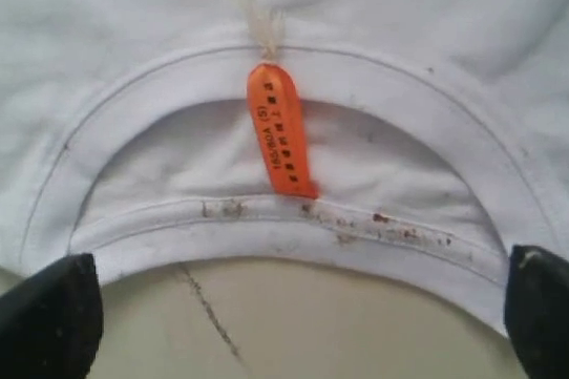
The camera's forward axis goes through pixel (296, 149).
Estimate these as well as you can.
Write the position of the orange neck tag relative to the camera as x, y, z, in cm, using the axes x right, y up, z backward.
(-0.8, 1.6, -17.7)
